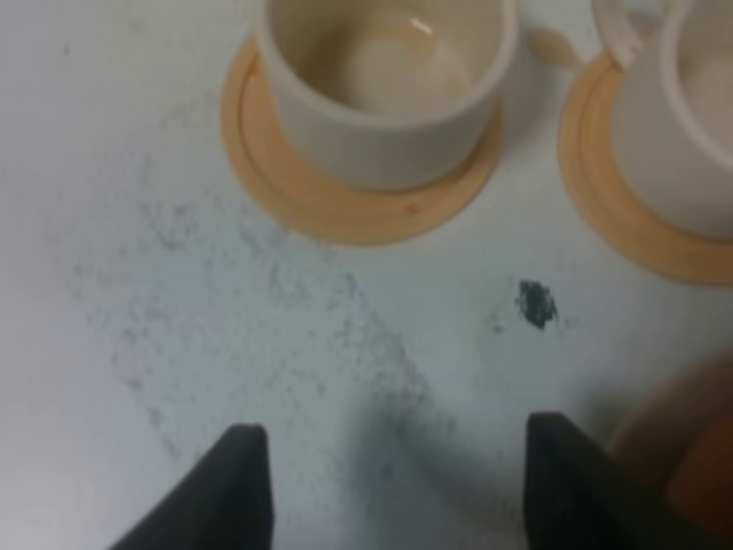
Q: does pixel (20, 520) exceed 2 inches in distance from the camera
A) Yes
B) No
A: A
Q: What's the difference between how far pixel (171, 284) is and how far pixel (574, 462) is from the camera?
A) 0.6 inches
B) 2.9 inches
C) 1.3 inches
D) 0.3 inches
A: B
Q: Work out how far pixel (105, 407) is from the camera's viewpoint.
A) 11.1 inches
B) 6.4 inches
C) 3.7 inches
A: B
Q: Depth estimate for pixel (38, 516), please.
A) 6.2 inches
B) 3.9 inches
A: A
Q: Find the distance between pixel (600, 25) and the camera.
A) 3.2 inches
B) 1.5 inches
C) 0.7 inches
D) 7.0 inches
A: D
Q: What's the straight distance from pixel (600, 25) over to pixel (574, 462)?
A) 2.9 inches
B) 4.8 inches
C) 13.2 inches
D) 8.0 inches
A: B
